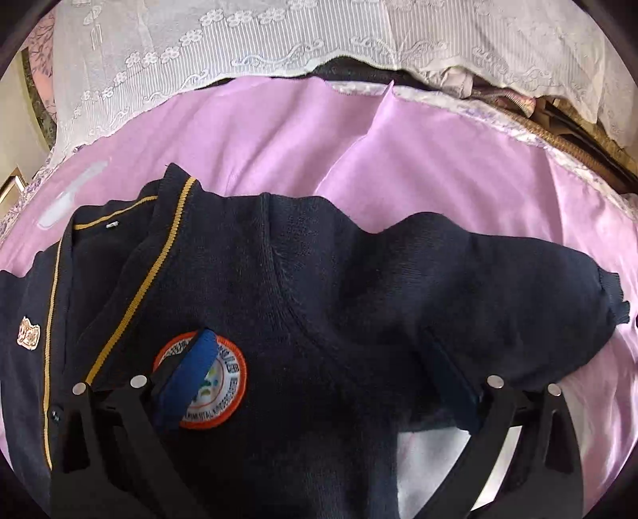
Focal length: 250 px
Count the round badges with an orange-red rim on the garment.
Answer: There is one round badge with an orange-red rim.
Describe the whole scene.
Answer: A navy knitted garment with yellow edging, a round patch and a small metallic pin is laid out on a pinkish-purple cloth, one sleeve stretched to the right. White lace-trimmed fabric and some darker folded items lie behind it. Black gripper parts appear along the bottom, with a blue strip by the left one.
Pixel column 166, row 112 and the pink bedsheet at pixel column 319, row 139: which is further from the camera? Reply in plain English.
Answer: Pixel column 166, row 112 is deeper.
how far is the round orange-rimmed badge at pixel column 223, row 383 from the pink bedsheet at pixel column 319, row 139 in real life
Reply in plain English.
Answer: Around 21.5 centimetres.
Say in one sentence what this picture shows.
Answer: A dark navy cardigan with yellow trim lies spread out on a pink cloth, with two black gripper jaws reaching in from the bottom of the view.
